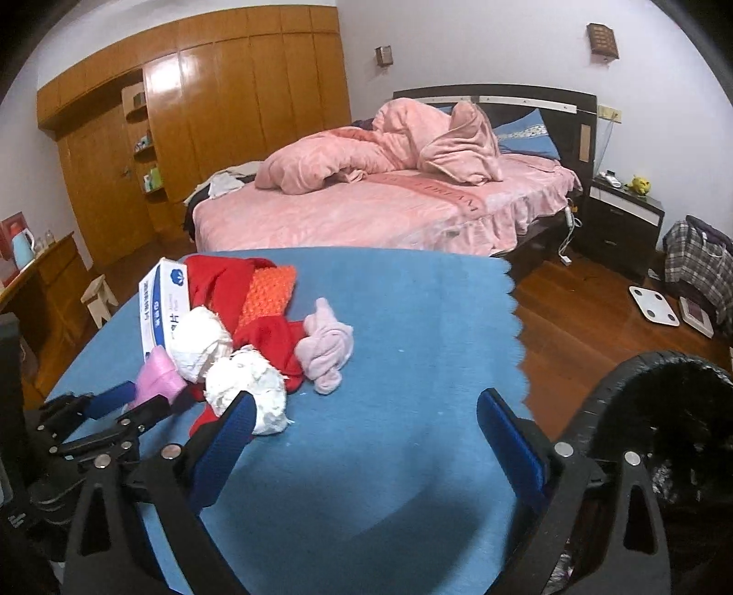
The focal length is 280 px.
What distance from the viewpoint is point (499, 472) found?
0.470ft

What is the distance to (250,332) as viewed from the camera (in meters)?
0.221

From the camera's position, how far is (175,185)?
215.9cm

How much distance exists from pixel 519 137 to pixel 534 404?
1598 mm

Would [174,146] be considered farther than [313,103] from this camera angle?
No

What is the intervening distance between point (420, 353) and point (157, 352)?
216 millimetres

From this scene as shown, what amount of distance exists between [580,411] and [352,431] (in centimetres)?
16.2

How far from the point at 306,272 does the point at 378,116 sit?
125.4 centimetres

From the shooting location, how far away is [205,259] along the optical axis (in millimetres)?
278

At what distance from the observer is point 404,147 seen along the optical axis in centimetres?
103.3

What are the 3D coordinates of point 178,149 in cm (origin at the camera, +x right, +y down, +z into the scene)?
(-187.4, -162.8, 199.2)

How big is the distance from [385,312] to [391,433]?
0.130 meters

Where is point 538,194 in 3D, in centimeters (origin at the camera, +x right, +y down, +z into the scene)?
(74.9, -51.3, 97.8)

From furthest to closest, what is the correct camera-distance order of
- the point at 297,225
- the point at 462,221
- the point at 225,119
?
1. the point at 225,119
2. the point at 462,221
3. the point at 297,225

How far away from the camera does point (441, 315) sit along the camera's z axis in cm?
26.6

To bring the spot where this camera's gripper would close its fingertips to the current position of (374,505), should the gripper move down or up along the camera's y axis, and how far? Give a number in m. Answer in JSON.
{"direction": "down", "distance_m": 0.078}

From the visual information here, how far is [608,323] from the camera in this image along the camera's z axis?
873mm

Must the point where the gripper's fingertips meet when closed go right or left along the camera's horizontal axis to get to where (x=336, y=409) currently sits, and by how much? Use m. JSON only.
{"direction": "left", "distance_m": 0.023}

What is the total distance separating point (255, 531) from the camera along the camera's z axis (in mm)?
124

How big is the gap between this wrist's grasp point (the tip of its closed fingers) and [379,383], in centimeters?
8.4

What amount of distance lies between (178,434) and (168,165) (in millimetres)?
3029

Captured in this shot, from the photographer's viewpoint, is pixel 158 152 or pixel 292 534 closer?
pixel 292 534

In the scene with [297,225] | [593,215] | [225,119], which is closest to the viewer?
[297,225]

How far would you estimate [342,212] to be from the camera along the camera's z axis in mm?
695

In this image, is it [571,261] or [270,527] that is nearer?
[270,527]

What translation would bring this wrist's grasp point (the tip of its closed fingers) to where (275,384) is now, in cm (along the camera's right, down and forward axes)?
(-5.7, 0.7, 3.3)

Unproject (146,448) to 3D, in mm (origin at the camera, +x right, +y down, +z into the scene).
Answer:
(-189, 117, 165)
